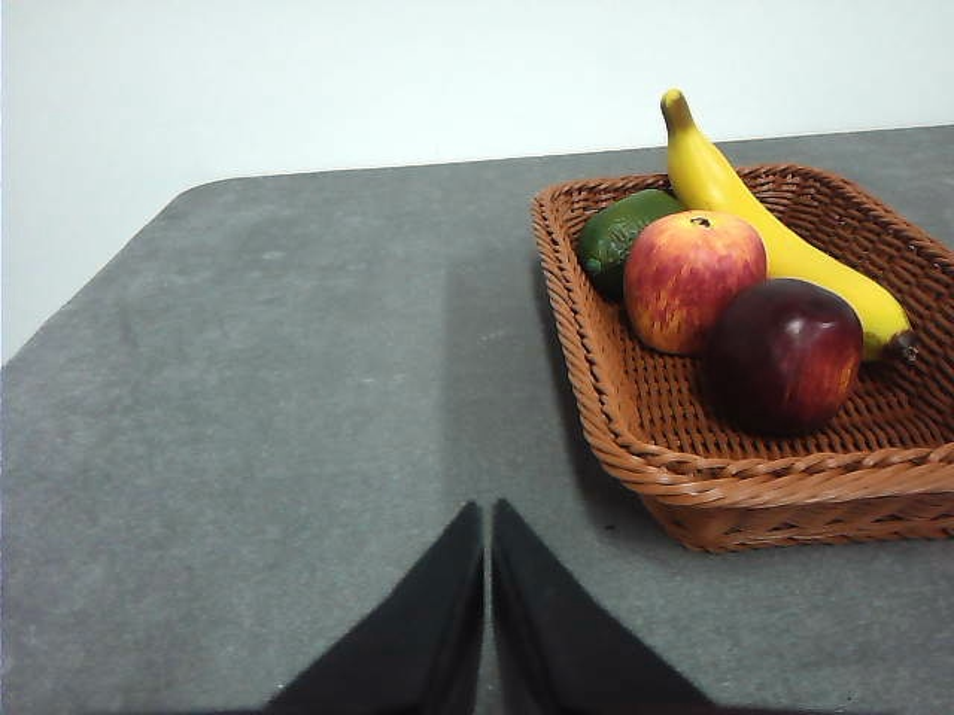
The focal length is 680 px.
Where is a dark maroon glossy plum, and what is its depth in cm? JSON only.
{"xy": [783, 349], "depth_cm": 26.7}
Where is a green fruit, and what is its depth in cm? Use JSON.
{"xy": [607, 237], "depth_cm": 38.5}
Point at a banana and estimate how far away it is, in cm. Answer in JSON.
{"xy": [704, 179], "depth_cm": 39.6}
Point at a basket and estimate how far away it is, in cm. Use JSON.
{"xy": [869, 477], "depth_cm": 20.8}
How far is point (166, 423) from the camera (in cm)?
34.8
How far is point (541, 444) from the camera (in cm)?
31.8
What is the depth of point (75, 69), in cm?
63.4
